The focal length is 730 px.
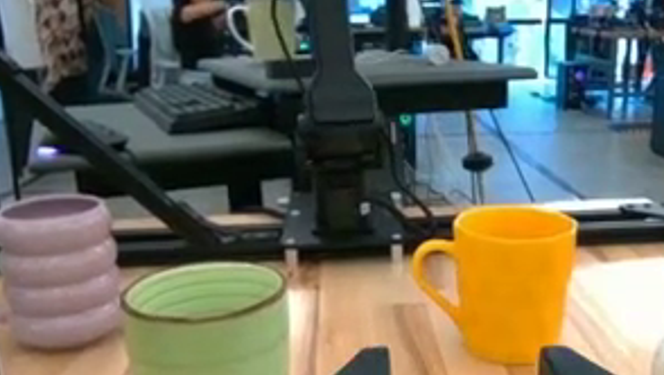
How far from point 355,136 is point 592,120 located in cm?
539.2

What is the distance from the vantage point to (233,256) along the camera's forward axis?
77.6 cm

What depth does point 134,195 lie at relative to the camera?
0.759m

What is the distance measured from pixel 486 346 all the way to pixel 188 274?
222mm

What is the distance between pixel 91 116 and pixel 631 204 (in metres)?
0.935

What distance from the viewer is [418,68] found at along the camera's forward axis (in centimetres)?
122.0

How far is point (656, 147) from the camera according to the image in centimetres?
504.7

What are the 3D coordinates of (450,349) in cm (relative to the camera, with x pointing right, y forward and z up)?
(9.1, 54.6, -12.4)

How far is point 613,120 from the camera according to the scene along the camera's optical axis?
220.64 inches

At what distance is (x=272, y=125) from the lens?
1182mm

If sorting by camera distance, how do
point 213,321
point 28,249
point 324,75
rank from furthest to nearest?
point 324,75 → point 28,249 → point 213,321

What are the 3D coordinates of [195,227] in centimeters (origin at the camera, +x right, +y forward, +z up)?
(-13.8, 77.1, -4.3)

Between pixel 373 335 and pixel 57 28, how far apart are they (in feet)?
16.606

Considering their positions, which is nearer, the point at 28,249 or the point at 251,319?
the point at 251,319

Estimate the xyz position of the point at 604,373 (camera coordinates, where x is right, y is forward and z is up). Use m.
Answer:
(0.035, 0.090, -0.024)

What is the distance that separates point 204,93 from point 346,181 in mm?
655

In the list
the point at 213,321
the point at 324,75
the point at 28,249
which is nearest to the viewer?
the point at 213,321

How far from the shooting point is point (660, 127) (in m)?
4.924

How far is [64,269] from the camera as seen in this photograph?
56.4cm

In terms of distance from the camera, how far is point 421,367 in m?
0.520

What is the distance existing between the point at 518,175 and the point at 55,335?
3.735 m

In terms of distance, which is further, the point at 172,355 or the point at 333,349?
the point at 333,349

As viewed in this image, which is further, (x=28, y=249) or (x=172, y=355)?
(x=28, y=249)
